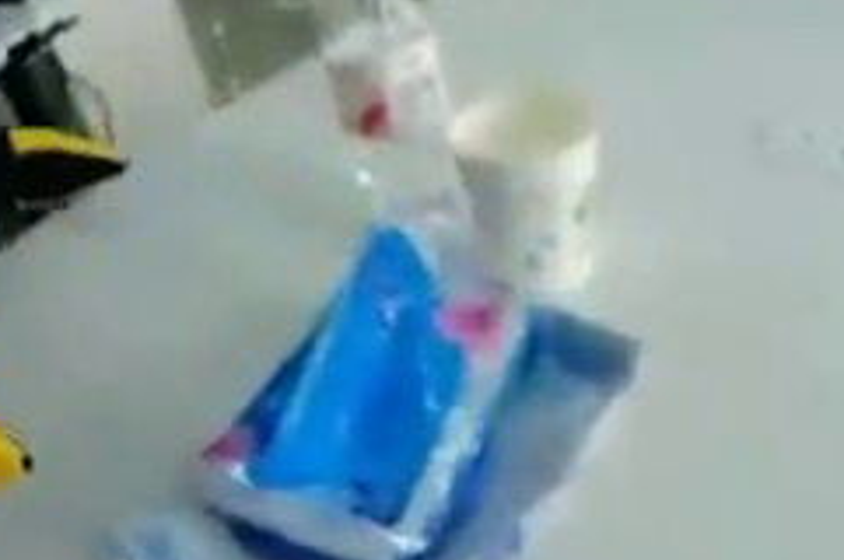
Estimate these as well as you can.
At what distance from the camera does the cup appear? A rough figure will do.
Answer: 31 cm
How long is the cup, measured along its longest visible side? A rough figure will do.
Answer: 10 cm
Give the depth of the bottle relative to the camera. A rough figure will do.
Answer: 35 cm
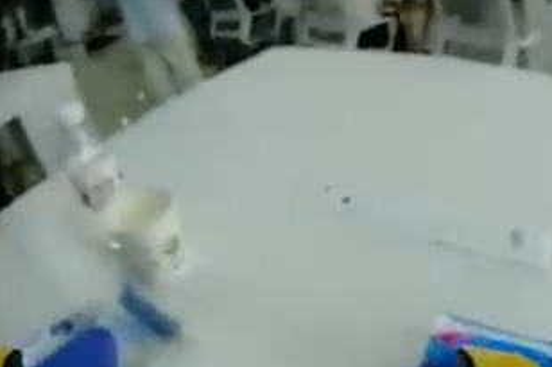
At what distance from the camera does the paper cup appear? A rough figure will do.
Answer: 36 cm
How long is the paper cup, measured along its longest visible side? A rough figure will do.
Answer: 9 cm
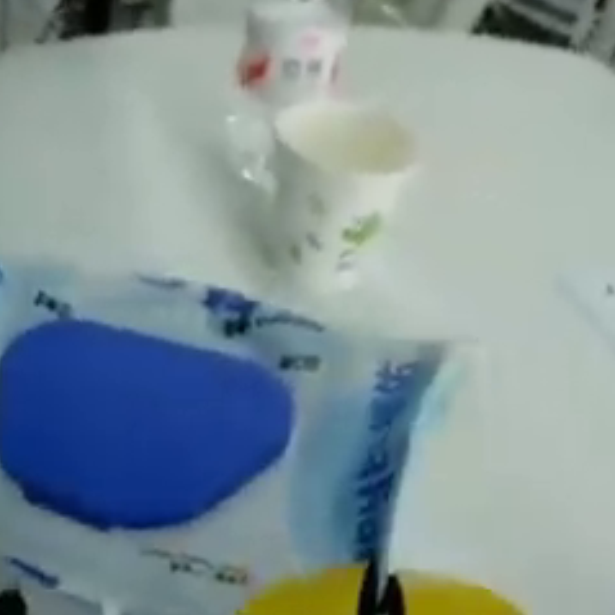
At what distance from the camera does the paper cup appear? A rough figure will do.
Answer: 24 cm
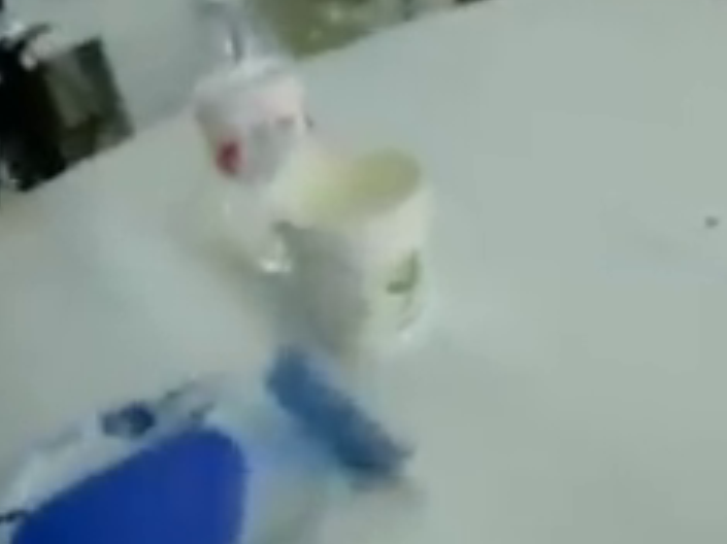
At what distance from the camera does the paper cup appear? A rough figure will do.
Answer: 27 cm
